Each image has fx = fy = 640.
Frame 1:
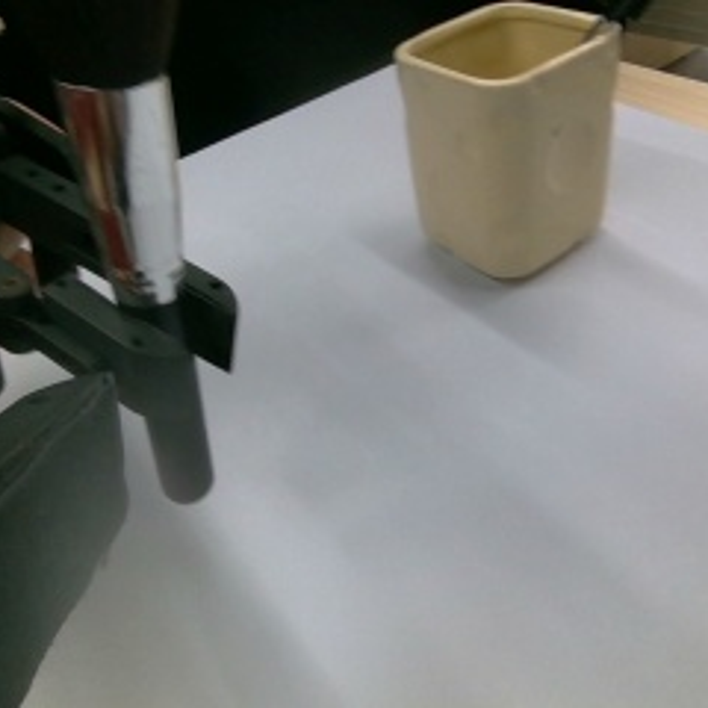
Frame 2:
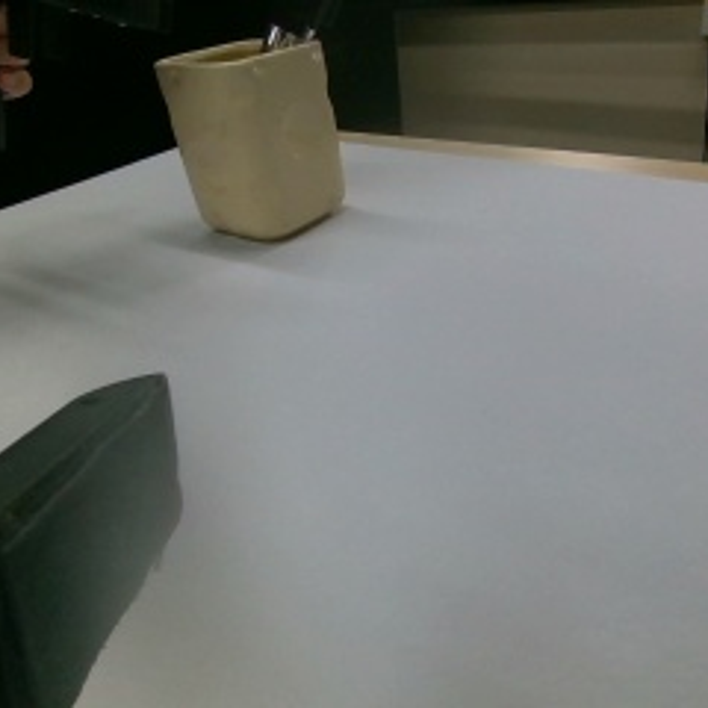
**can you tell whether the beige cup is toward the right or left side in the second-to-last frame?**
Right

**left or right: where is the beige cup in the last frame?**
Left

